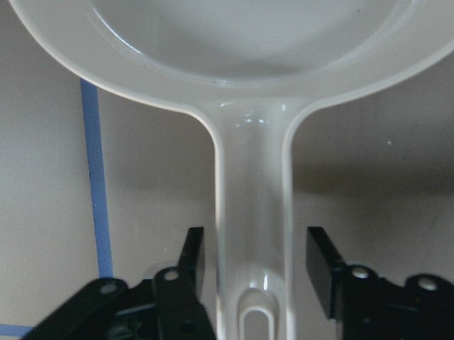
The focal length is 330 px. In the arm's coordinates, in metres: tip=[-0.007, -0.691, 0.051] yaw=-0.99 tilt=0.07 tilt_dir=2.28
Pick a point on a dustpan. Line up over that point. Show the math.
Dustpan: at (252, 141)
Spot straight below the gripper: (256, 247)
Gap right in the picture ≈ -0.003 m
Gap up in the picture ≈ 0.051 m
Picture right, in the arm's axes = (cos(yaw), sin(yaw)) = (cos(-0.99), sin(-0.99)) = (0.549, -0.836)
Picture up, in the arm's axes = (-sin(yaw), cos(yaw)) = (0.836, 0.549)
Move = gap right × picture right + gap up × picture up = -0.003 × (0.549, -0.836) + 0.051 × (0.836, 0.549) = (0.041, 0.031) m
New position = tip + move = (-0.007, -0.691) + (0.041, 0.031) = (0.034, -0.660) m
Length of the move = √(0.041² + 0.031²) = 0.051 m
Lined up to begin with (within 0.02 m)? 0.051 ≥ 0.02, so no
